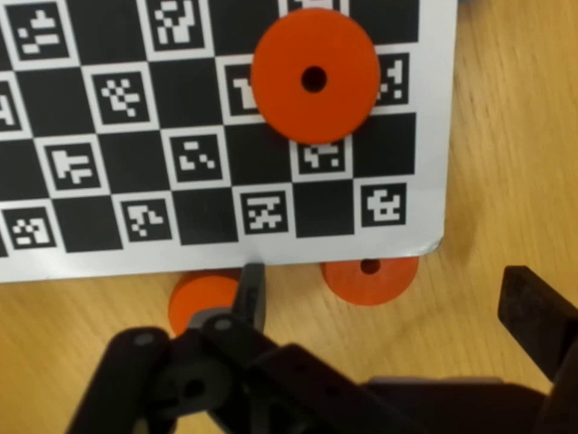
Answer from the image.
**If I'm looking through this camera, how far away is the spot at (130,395)? I need it in inches.**
Approximately 3.5 inches

**How much extra depth does the orange disc seen at (369,286) have over the spot at (272,53)? I need it in inches.**
Approximately 1.8 inches

**For this image, determine the depth of the spot at (488,54). I need it in inches.**
Approximately 6.0 inches

**Range to the spot at (436,240)? I need it in inches.**
Approximately 6.0 inches

